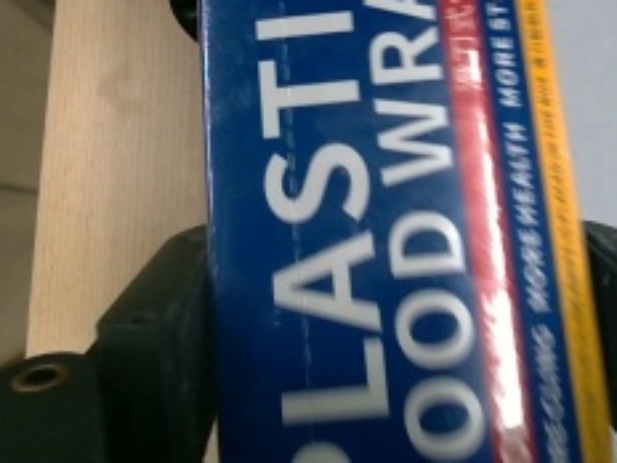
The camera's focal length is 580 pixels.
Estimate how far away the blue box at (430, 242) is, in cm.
7.7
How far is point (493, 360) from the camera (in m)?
0.081
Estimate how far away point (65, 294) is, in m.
0.182
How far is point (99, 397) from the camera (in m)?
0.061
